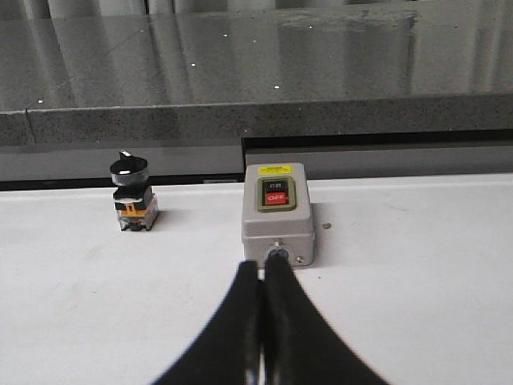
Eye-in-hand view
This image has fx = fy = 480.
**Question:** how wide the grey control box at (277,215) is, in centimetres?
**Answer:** I'd say 5.5 centimetres.

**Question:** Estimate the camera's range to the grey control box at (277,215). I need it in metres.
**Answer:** 0.382 metres or so.

